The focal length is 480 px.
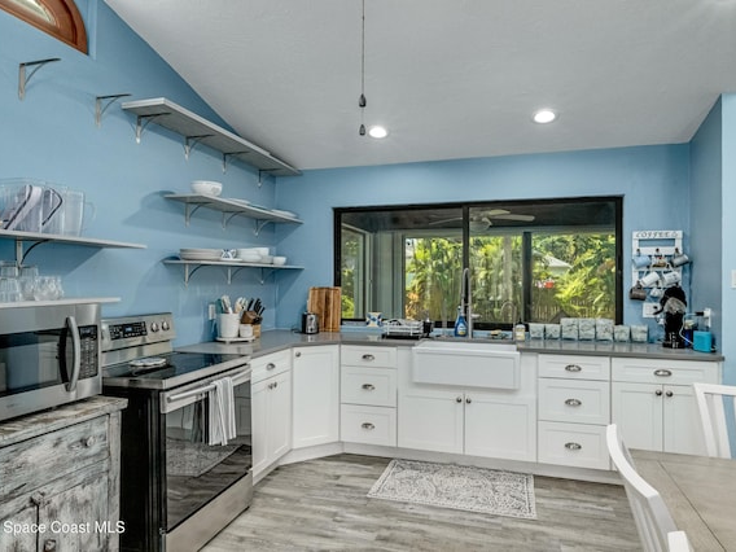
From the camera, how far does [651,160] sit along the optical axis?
11.8 ft

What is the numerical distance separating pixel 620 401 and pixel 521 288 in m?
1.18

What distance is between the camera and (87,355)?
6.27ft

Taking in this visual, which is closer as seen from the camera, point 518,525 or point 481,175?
point 518,525

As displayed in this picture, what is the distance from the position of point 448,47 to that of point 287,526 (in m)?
2.79

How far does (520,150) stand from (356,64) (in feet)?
5.17

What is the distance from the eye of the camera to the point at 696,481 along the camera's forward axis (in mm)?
1399

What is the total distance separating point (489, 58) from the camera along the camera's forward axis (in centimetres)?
283

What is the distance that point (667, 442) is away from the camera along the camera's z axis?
9.96ft

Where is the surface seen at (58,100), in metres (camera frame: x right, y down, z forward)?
(-1.48, -0.84, 2.32)

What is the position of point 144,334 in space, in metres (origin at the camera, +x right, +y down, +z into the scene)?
(-1.27, 0.33, 2.75)

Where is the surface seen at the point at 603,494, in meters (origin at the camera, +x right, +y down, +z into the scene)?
(1.46, 1.36, 3.02)

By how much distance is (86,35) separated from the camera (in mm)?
2488

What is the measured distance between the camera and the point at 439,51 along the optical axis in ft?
9.15

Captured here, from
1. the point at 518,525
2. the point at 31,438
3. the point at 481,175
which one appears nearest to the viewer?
the point at 31,438

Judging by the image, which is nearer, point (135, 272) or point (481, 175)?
point (135, 272)

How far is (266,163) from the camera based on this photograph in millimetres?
3931

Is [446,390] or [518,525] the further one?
[446,390]

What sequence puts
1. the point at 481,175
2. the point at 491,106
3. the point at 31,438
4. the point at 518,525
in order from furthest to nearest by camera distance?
the point at 481,175, the point at 491,106, the point at 518,525, the point at 31,438

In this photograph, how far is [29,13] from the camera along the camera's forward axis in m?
2.19

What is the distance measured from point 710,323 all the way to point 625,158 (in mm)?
1337

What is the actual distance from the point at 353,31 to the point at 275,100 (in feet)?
2.91

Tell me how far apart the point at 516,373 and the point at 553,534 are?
0.99m
